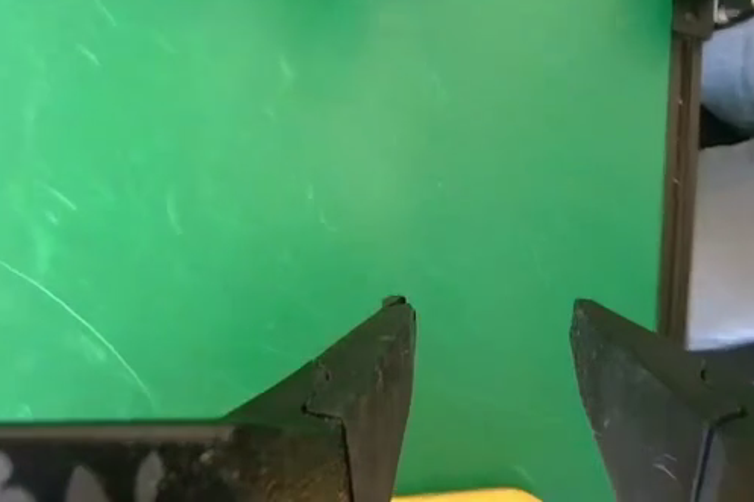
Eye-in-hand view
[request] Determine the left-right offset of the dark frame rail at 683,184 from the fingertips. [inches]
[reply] right 4.6
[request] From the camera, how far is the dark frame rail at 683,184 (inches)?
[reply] 10.5
